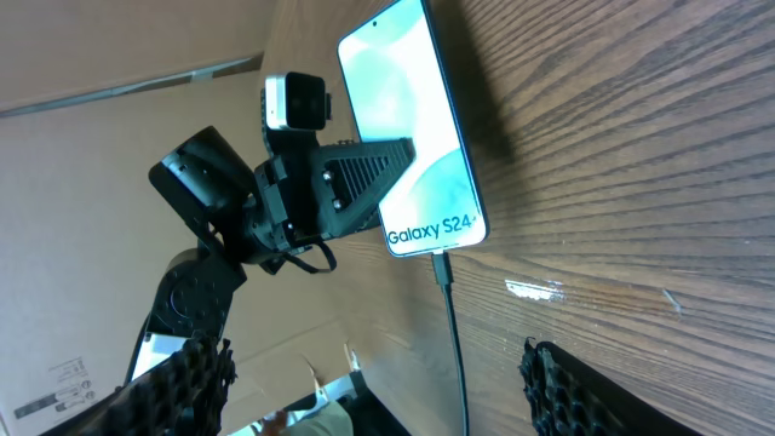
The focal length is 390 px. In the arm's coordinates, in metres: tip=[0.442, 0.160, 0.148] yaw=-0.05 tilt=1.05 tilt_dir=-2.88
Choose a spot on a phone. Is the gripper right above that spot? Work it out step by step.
Phone: pixel (408, 135)
Where the gripper would land: (721, 176)
Gap right in the picture ≈ -0.144 m
Gap up in the picture ≈ -0.034 m (as if seen from straight overhead; perspective puts the point's pixel above the landing spot)
Picture right, in the arm's axes = (cos(yaw), sin(yaw)) = (cos(-0.05), sin(-0.05)) = (0.999, -0.050)
Picture up, in the arm's axes = (-sin(yaw), cos(yaw)) = (0.050, 0.999)
Move = gap right × picture right + gap up × picture up = -0.144 × (0.999, -0.050) + (-0.034) × (0.050, 0.999) = (-0.146, -0.027) m
Target = tip + move = (0.442, 0.160) + (-0.146, -0.027) = (0.296, 0.133) m
Distance to move = √((-0.146)² + (-0.027)²) = 0.148 m
Lined up (within 0.02 m)? 0.148 ≥ 0.02, so no
